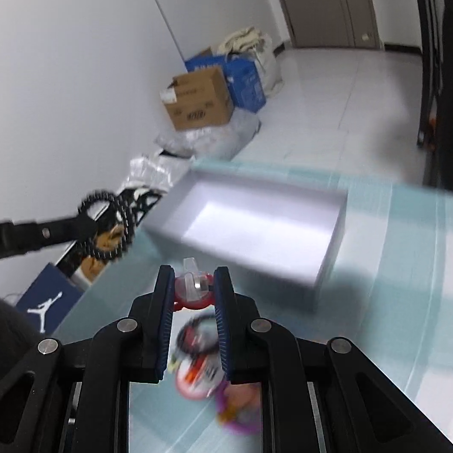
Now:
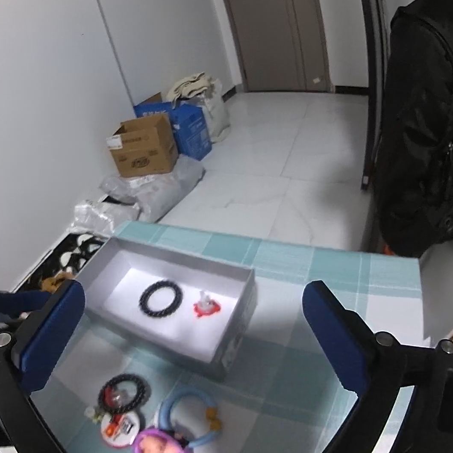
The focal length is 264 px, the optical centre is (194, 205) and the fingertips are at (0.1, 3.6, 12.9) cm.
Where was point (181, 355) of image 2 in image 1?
[278, 280]
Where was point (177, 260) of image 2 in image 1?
[262, 188]
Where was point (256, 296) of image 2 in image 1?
[344, 226]
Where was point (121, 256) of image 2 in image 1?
[198, 189]
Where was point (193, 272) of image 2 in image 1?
[278, 202]
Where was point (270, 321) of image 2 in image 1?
[356, 256]
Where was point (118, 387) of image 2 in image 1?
[199, 327]
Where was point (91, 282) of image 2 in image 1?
[168, 216]
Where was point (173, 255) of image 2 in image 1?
[258, 183]
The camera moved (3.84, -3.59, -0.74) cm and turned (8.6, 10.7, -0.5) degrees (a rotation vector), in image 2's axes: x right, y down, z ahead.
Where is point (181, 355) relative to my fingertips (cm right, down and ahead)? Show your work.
In image 1: (278, 280)
Lens distortion: too large to triangulate
Estimated depth ~ 18.2 cm
Right of the camera ~ -1.0 cm
Down from the camera ~ 11.7 cm
Offset = (right, down, depth) - fingertips = (-1.0, 11.7, 18.2) - (0.1, 3.6, 12.9) = (-1.1, 8.1, 5.3) cm
Between the fingers? no
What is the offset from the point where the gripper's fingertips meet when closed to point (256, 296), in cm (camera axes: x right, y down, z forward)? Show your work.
In image 1: (344, 226)
Lens distortion: too large to triangulate
Estimated depth ~ 25.4 cm
Right of the camera ~ 6.3 cm
Down from the camera ~ 9.3 cm
Offset = (right, down, depth) - fingertips = (6.3, 9.3, 25.4) - (0.1, 3.6, 12.9) = (6.2, 5.7, 12.5) cm
Between the fingers? no
